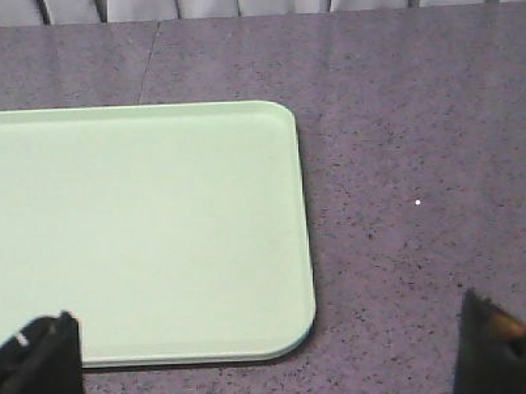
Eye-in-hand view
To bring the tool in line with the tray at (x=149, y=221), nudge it left.
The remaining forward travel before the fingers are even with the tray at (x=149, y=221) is 0.32 m.
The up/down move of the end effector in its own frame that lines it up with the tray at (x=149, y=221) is 0.12 m down.
